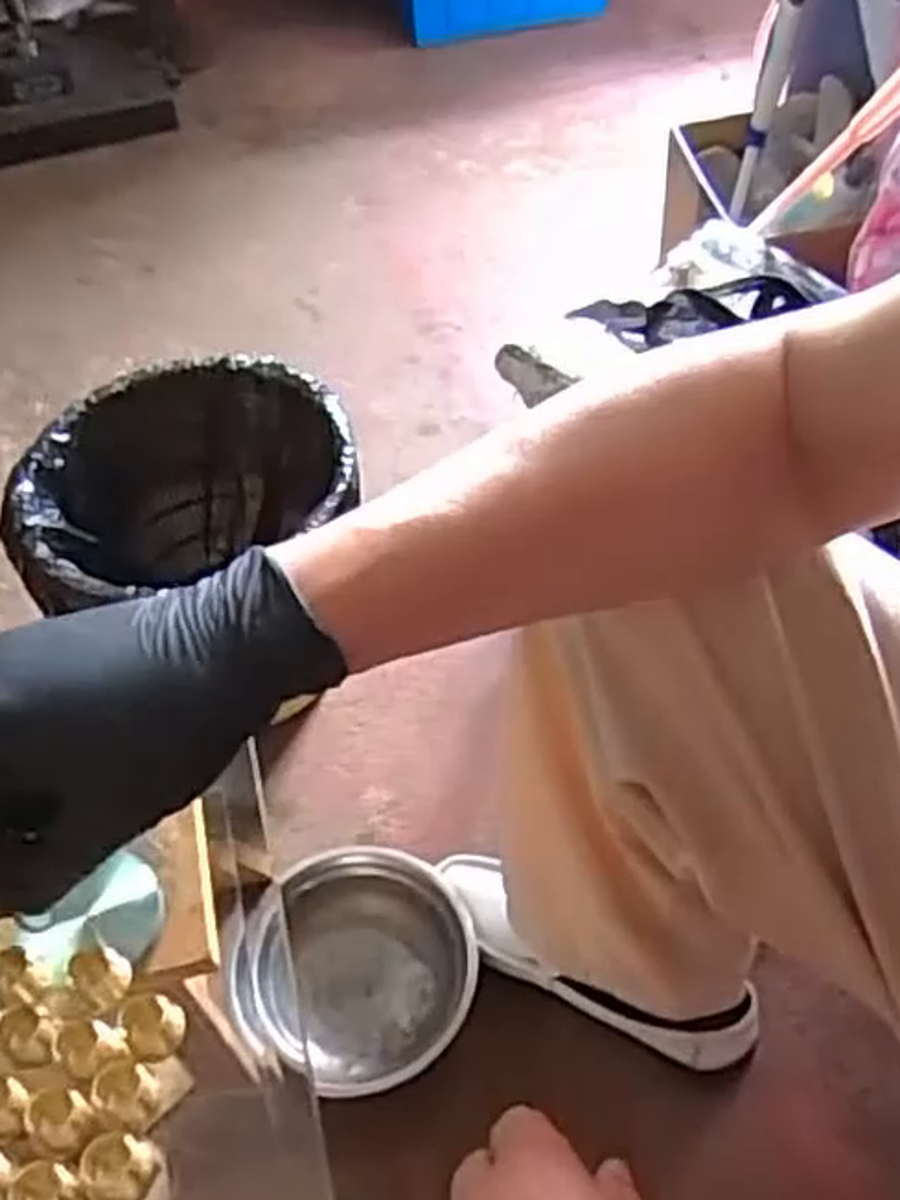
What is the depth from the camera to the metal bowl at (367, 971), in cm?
87.7
